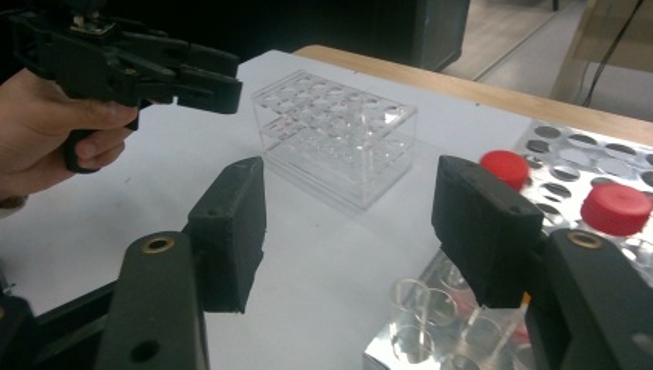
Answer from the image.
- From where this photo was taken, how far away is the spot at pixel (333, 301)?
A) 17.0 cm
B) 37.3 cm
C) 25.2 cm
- C
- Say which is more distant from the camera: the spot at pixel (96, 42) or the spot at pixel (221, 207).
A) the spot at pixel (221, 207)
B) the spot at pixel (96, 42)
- B
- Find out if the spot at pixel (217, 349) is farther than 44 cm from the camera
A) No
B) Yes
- A
